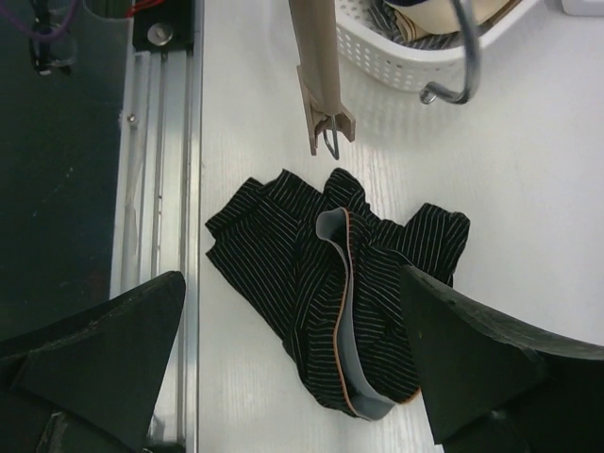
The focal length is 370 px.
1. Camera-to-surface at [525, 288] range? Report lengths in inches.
13.0 inches.
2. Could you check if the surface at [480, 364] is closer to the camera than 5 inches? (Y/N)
Y.
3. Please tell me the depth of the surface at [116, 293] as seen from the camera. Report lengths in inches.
14.2 inches.
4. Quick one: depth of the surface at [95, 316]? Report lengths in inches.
3.8 inches.
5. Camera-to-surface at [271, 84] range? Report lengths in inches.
15.8 inches.
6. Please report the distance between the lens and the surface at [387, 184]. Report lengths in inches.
14.3 inches.
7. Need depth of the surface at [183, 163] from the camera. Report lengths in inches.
15.2 inches.
